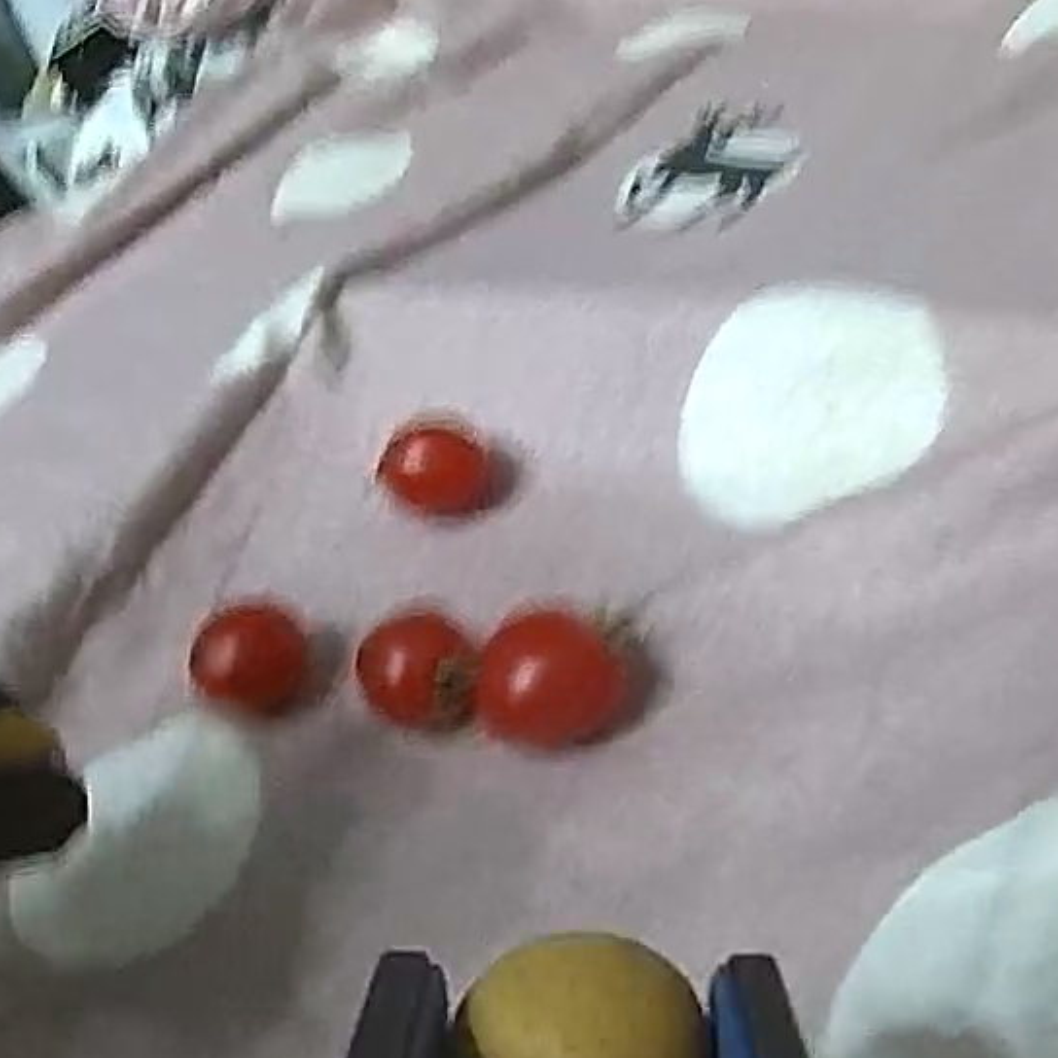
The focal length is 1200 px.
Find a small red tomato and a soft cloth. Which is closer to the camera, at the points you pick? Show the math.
Small red tomato: pixel (413, 671), depth ≈ 25.1 cm
Soft cloth: pixel (813, 100), depth ≈ 44.5 cm
Comparison: 25.1 < 44.5
Answer: small red tomato
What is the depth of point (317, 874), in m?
0.245
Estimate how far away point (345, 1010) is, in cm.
22.0
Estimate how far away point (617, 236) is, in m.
0.395
